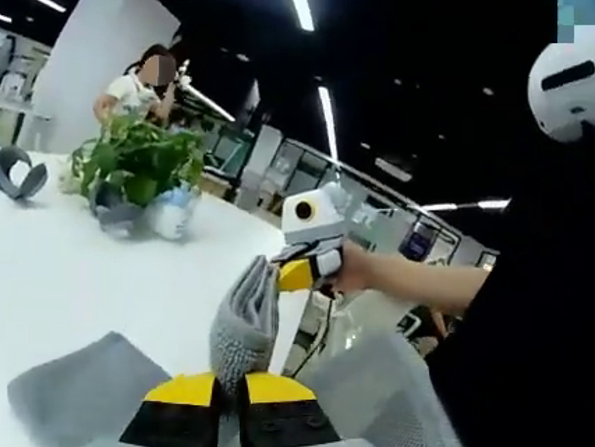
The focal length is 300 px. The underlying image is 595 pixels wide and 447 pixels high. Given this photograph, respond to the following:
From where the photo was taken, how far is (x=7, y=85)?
1799 millimetres

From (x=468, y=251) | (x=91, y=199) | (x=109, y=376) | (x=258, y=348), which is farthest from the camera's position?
(x=468, y=251)

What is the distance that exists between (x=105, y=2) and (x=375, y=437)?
414.6 centimetres

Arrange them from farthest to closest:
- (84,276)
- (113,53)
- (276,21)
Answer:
(276,21), (113,53), (84,276)

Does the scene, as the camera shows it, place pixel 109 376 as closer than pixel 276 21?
Yes

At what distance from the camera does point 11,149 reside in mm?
446

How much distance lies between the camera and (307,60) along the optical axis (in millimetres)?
3568

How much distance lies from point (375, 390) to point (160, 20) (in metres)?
4.158

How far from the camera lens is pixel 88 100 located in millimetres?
2384

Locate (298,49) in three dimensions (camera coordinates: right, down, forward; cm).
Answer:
(11.6, -223.3, 334.1)

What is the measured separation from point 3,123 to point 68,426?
13.874 ft

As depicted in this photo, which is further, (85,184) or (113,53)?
(113,53)

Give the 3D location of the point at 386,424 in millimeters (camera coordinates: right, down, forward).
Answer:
(101, 197, 239)

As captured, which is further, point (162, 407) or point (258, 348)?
point (258, 348)

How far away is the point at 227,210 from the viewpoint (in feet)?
5.318

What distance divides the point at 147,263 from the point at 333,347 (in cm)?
86.3

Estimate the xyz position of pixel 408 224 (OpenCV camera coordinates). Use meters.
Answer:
(2.391, 0.009, 5.983)

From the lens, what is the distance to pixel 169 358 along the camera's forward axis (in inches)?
13.24

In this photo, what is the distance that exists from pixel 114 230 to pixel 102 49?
3037 millimetres

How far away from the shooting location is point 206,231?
3.336 ft

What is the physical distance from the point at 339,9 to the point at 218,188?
84.85 inches

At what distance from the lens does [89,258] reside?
441 millimetres

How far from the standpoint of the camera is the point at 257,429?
64 mm
